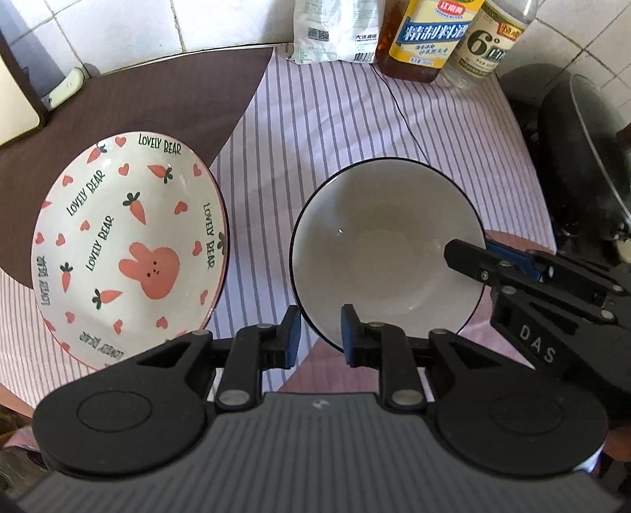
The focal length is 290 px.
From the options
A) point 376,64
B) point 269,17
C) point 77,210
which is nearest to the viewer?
point 77,210

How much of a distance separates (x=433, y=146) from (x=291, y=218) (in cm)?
17.6

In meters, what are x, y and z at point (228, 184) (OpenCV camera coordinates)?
(-0.080, -0.055, 0.255)

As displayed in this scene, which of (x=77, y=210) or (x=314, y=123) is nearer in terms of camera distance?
(x=77, y=210)

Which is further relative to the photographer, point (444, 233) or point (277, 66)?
point (277, 66)

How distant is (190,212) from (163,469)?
208 mm

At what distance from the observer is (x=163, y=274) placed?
0.214 meters

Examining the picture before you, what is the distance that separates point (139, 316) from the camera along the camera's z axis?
8.14 inches

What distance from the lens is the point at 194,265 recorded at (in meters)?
0.212

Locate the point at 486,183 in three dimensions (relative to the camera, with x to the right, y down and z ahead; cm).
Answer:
(19.4, -7.1, 29.6)

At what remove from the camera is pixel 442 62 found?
27.5 centimetres

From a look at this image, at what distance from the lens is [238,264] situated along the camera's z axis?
242mm

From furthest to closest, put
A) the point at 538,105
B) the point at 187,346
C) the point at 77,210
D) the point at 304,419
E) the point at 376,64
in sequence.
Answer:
the point at 538,105, the point at 376,64, the point at 77,210, the point at 187,346, the point at 304,419

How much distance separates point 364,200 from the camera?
18.0 cm

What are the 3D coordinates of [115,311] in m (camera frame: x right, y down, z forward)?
(-0.169, 0.055, 0.203)

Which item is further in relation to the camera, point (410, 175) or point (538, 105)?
point (538, 105)

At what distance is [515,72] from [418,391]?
0.532 m

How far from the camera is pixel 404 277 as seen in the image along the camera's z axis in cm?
18.9

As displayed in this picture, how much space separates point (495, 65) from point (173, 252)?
0.412 metres

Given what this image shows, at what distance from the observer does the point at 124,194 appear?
0.220 metres

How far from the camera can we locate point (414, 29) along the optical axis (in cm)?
23.0

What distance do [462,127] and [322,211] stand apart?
0.253m

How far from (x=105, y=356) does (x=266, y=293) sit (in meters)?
0.147
